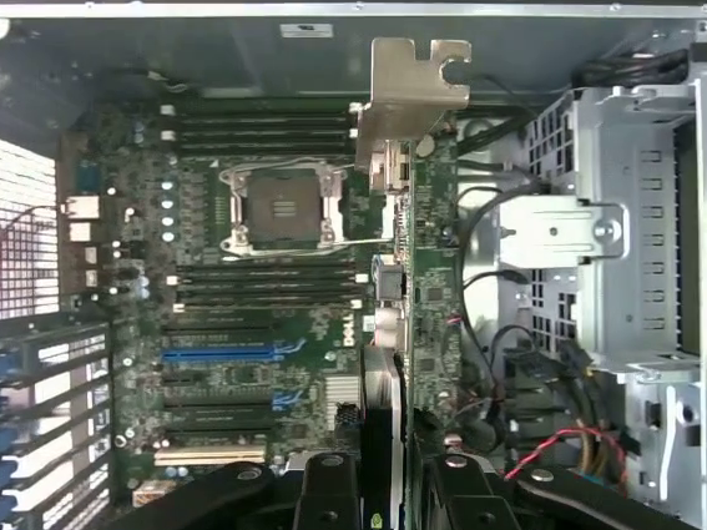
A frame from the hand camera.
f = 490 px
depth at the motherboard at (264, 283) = 40.0 cm
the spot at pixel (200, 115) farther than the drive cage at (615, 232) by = 7.5 cm
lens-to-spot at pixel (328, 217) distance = 39.7 cm
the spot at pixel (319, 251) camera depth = 39.8 cm
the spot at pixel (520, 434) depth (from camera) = 33.2 cm
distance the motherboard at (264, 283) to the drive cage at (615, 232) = 26.1 cm
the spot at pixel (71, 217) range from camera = 37.1 cm
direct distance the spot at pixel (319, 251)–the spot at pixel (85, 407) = 20.8 cm
